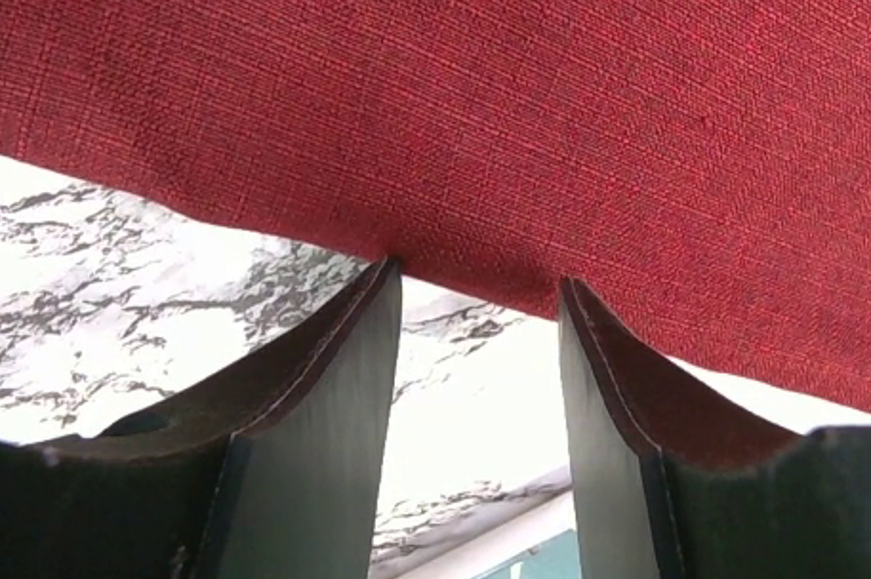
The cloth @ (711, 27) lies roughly 2.9 inches from the fingertips.
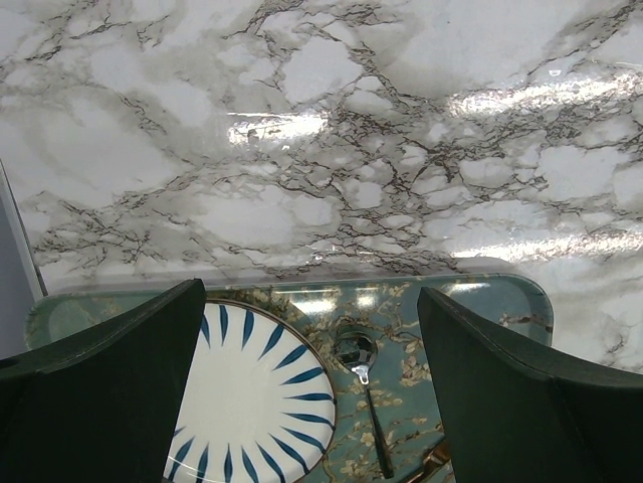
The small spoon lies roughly 7.0 inches from the fingertips.
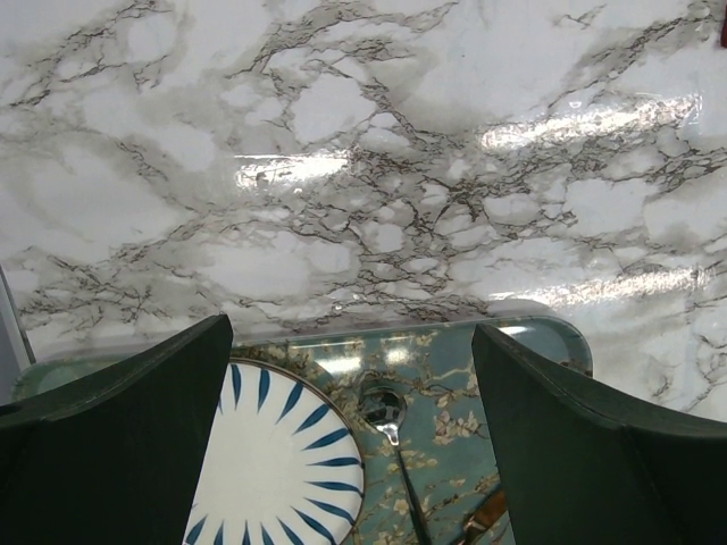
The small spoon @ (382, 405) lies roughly 7.4 inches from the fingertips.
